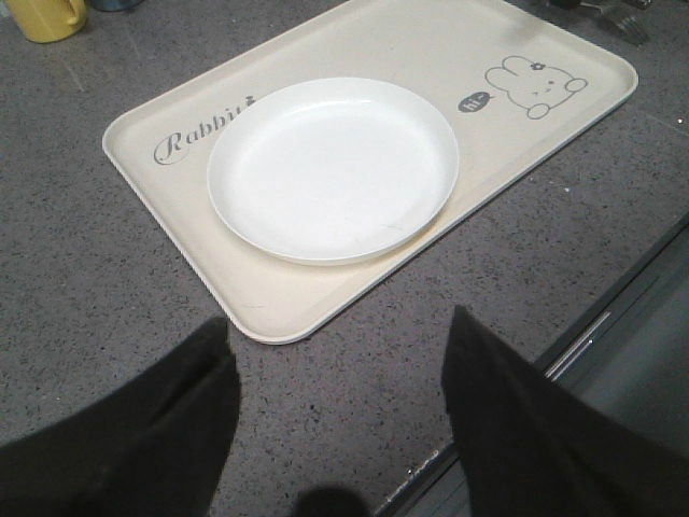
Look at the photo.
The camera depth at point (x=440, y=460) is 27.5 centimetres.
Point (x=543, y=343) sits 31.0 centimetres from the camera.
The camera is separated from point (x=491, y=349) by 9.7 centimetres.
